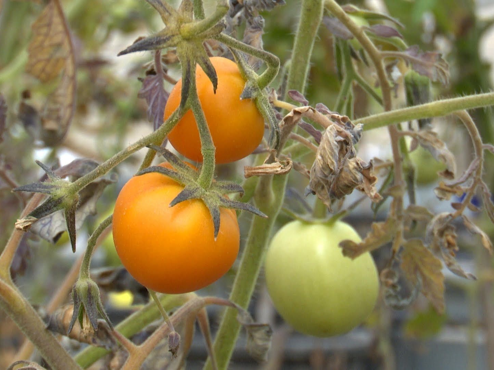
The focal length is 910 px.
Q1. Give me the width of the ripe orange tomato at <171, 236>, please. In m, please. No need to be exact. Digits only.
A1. 0.05

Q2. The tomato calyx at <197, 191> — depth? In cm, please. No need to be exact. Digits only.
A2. 35

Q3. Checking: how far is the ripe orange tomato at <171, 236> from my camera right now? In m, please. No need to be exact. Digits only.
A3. 0.34

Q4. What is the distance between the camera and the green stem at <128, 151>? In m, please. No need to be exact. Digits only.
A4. 0.35

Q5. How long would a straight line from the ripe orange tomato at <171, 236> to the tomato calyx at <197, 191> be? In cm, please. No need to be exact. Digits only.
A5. 2

